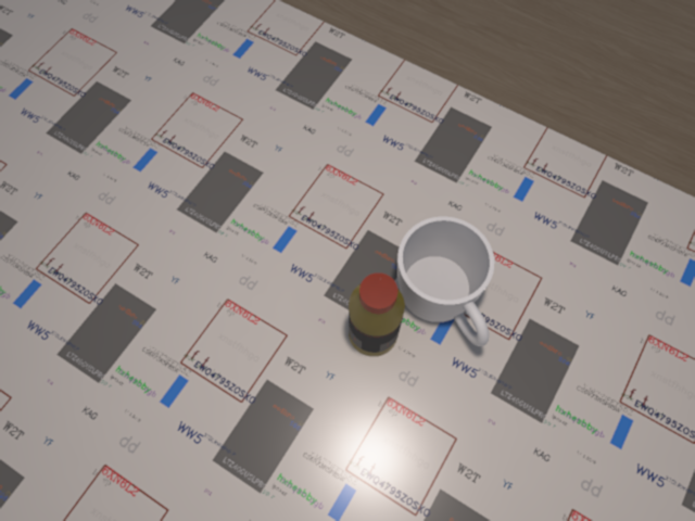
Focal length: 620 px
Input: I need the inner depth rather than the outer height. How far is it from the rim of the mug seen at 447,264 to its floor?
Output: 0.064 m
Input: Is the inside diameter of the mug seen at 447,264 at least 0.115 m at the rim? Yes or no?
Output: No
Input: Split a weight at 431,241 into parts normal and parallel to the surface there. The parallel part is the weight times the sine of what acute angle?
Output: 84 deg
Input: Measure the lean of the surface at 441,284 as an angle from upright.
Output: 90 deg
